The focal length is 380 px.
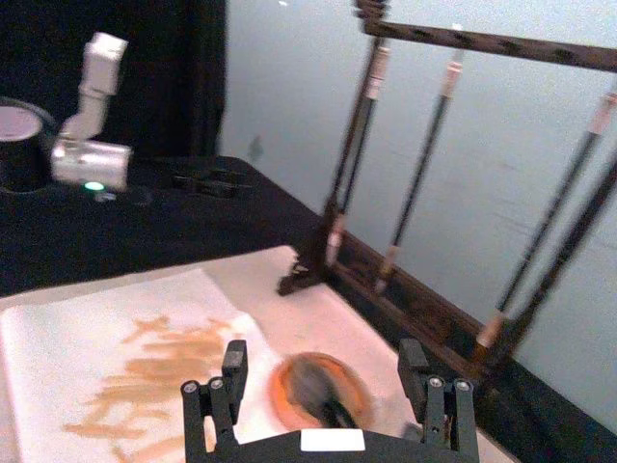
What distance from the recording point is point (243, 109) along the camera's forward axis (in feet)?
3.210

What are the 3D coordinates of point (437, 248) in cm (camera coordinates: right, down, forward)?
(19.4, 2.5, 56.2)

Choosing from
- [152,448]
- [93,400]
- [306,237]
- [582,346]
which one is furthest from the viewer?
[306,237]

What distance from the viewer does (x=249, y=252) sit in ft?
1.962

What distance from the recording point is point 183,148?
109.1 centimetres

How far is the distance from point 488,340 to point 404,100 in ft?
1.243

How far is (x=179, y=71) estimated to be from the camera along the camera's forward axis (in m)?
0.993

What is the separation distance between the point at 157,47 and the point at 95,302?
0.746 meters

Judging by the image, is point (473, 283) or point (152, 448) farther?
point (473, 283)

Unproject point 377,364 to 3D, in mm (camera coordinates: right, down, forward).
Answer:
(81, 151, 432)

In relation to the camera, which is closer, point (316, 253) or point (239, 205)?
point (316, 253)

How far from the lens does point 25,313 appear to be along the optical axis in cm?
39.9

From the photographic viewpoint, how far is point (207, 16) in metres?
0.949

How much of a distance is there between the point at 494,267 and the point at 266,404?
0.335 m

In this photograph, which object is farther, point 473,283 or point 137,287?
point 473,283

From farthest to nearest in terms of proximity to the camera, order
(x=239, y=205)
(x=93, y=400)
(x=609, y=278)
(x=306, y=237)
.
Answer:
(x=239, y=205) > (x=306, y=237) > (x=609, y=278) > (x=93, y=400)

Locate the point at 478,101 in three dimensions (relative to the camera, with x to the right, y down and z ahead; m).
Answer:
(0.220, -0.166, 0.480)

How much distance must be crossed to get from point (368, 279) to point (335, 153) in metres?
0.329

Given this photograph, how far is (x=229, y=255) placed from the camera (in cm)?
58.3

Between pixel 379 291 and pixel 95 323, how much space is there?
0.313 meters

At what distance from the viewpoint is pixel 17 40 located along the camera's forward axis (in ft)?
2.569

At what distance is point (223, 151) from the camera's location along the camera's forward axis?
1.109m

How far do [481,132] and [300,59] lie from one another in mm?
426
